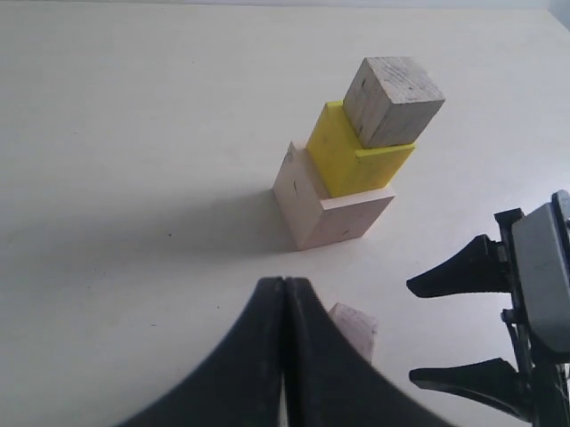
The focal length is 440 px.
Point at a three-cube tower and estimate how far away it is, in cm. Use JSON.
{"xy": [353, 170], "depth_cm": 36.1}
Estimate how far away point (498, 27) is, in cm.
84.2
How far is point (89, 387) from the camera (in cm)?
32.9
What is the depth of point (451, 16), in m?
0.819
